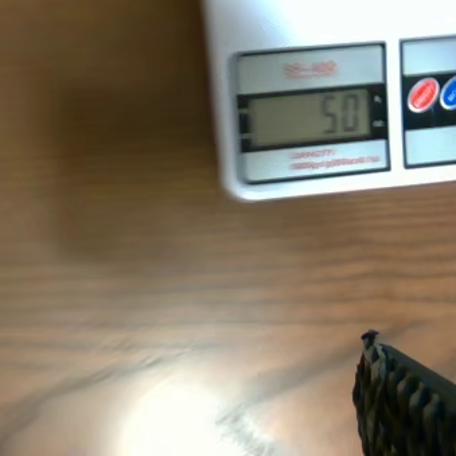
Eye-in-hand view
Query: Fingertips: closer than 30 cm to the scale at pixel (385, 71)?
Result: Yes.
